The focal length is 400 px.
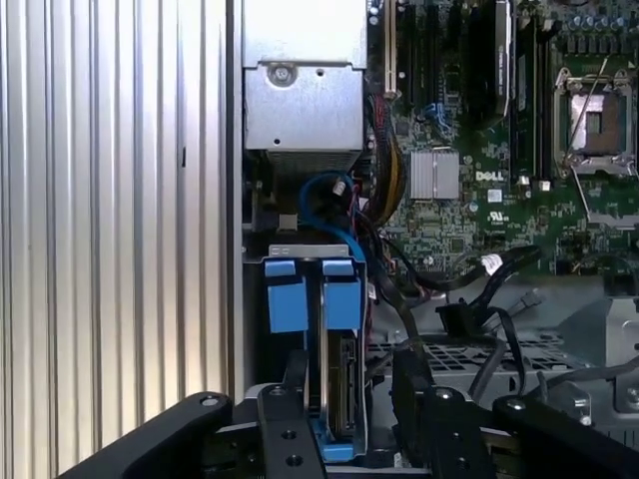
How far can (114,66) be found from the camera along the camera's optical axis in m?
0.37

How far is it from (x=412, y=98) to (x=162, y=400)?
36.4 centimetres

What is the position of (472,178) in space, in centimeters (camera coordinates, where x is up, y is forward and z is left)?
(6.0, 35.9, -13.9)

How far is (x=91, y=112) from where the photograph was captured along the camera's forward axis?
1.197 ft

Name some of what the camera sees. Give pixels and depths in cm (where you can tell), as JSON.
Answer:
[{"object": "disk", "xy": [345, 394], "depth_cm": 22.6}, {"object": "motherboard", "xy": [470, 181], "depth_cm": 35.9}, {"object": "blue cable", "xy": [320, 195]}]

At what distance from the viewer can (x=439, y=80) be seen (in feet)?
1.16

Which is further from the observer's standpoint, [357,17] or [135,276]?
[135,276]

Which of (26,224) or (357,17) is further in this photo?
(26,224)

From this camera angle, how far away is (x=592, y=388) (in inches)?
11.27

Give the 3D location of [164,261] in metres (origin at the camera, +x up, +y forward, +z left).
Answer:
(-0.017, 0.371, 0.147)

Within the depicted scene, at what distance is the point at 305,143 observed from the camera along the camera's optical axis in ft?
0.68

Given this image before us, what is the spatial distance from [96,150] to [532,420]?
0.40m

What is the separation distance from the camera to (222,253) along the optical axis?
37.5cm

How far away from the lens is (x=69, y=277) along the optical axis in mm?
365

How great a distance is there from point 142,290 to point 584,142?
1.428 feet

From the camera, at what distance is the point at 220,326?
375 mm

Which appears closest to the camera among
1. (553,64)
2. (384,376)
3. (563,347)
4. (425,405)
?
(425,405)

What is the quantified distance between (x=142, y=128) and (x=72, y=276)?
0.15 metres
